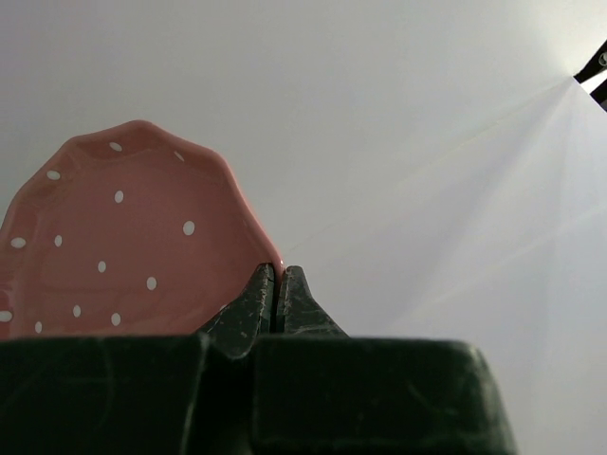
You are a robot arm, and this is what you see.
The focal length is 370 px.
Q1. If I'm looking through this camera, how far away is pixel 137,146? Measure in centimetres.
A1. about 17.3 centimetres

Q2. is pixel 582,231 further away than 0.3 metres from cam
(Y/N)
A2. Y

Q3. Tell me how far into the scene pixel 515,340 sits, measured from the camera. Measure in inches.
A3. about 27.9 inches

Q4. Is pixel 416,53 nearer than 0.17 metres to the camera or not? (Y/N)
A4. N

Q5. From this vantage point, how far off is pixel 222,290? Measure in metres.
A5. about 0.161 metres

